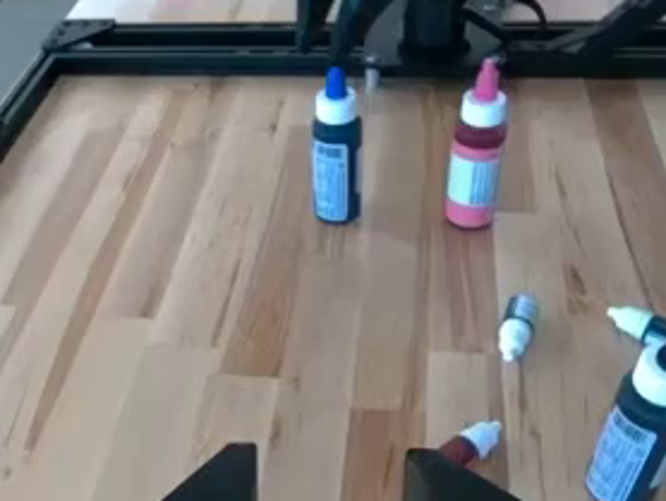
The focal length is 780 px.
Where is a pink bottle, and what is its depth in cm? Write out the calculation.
Location: (485, 106)
Opposite edges: (466, 227), (490, 59)
Size in the image = √((490 − 466)² + (227 − 59)²) = 170 px
True size ≈ 11.4 cm
Depth = focal length × true size ÷ size in the image = 780 × 11.4 ÷ 170 = 52.3 cm
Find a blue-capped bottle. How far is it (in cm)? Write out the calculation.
Location: (334, 130)
Opposite edges: (336, 68), (336, 221)
Size in the image = 221 − 68 = 153 px
True size ≈ 10.6 cm
Depth = focal length × true size ÷ size in the image = 780 × 10.6 ÷ 153 = 54.0 cm
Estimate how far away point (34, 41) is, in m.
2.657
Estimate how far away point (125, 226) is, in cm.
58.3
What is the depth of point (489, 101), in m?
0.489
